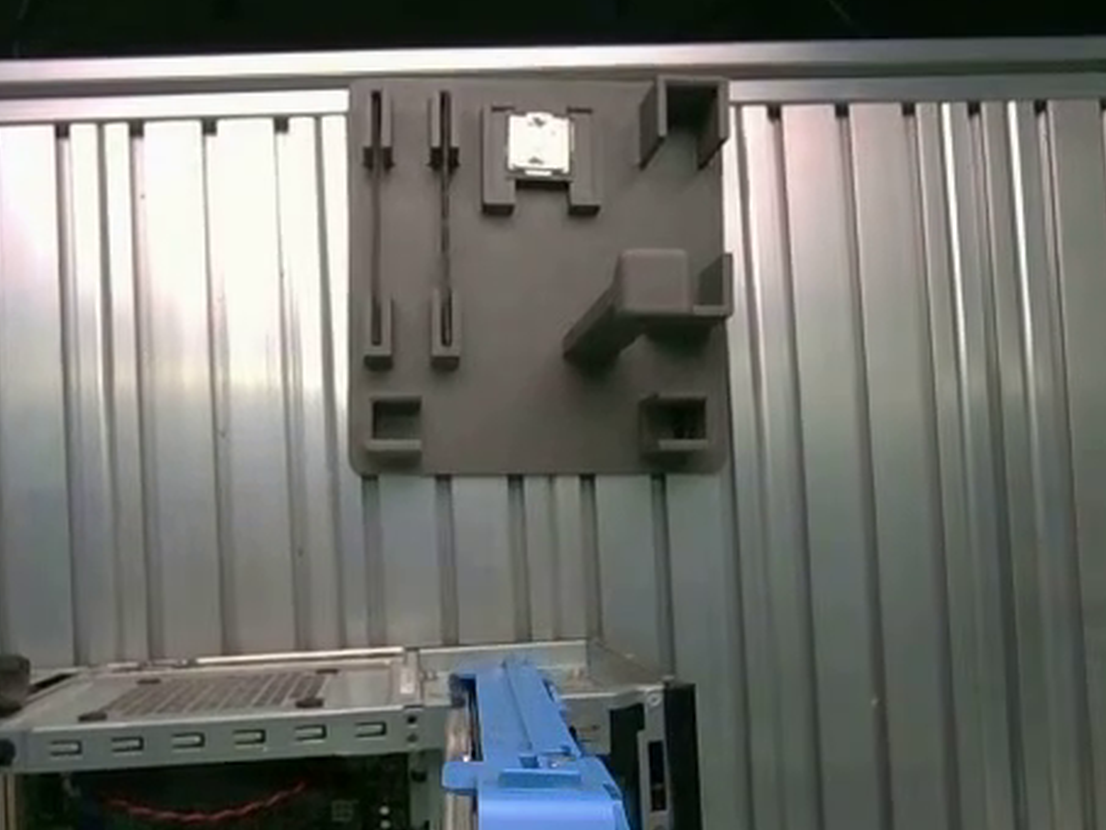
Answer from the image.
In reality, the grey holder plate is 0.20 meters wide.
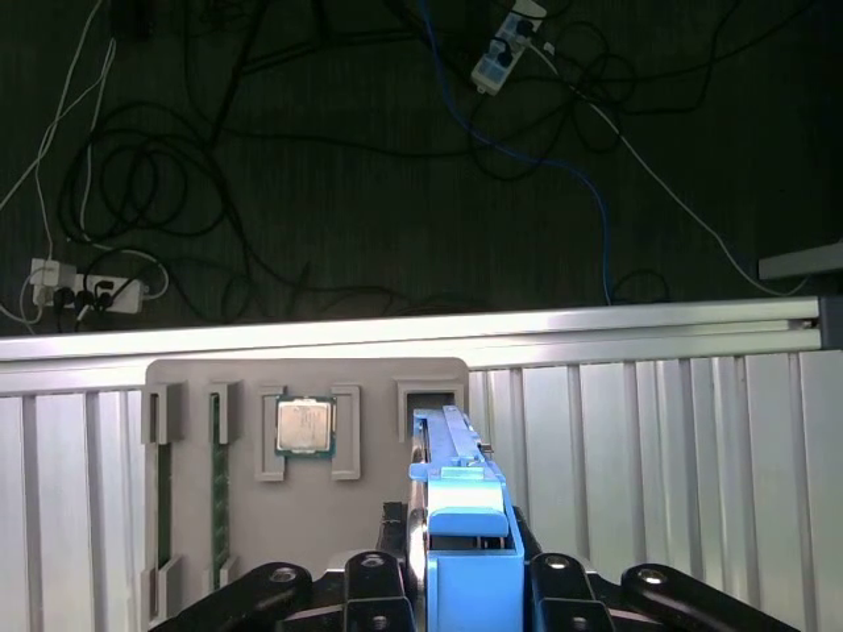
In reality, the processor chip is 0.04 meters wide.
